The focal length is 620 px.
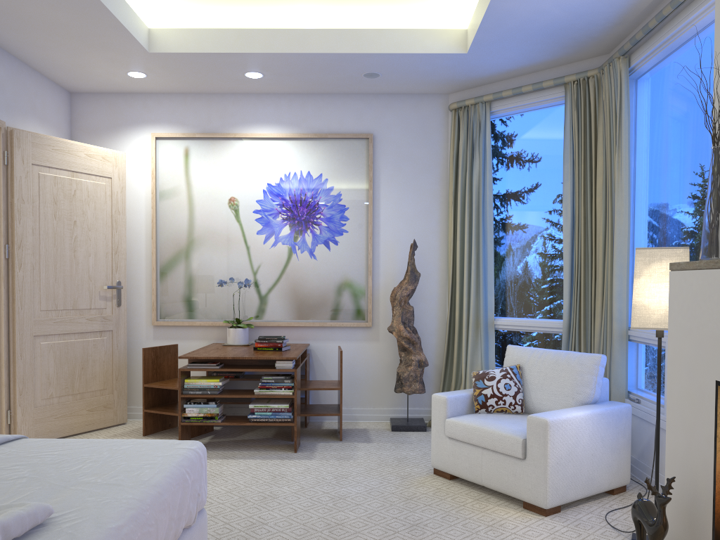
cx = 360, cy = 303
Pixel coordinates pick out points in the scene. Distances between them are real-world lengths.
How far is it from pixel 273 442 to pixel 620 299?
235 cm

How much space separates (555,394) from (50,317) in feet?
10.5

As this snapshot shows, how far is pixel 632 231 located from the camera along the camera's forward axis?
12.2 ft

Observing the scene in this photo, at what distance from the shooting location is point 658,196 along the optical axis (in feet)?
11.1

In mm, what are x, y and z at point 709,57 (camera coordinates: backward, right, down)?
(-2883, 1620, -1140)

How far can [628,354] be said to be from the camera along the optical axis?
3.62 metres

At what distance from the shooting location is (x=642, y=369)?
343 centimetres

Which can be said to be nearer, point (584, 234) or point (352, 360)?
point (584, 234)

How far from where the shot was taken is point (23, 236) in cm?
395

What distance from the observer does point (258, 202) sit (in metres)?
4.74

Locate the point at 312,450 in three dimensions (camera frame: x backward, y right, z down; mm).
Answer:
(-3954, -301, 933)

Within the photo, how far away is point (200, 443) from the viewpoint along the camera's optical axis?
218 cm

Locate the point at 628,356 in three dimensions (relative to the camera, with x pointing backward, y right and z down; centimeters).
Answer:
(-361, 156, 31)

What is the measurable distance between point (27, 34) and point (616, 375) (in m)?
3.96

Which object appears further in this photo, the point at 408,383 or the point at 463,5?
the point at 408,383

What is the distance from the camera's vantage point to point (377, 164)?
4.74 metres

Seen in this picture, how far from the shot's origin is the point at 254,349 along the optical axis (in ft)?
13.9

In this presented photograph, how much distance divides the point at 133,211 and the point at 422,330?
239 cm

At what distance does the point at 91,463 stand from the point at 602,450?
232 centimetres

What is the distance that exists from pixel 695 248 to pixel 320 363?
2.72m

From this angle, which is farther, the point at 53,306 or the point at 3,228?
the point at 53,306

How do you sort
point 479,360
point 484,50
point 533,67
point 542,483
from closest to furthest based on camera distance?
point 542,483, point 484,50, point 533,67, point 479,360

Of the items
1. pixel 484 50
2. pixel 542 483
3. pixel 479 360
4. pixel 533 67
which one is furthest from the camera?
pixel 479 360
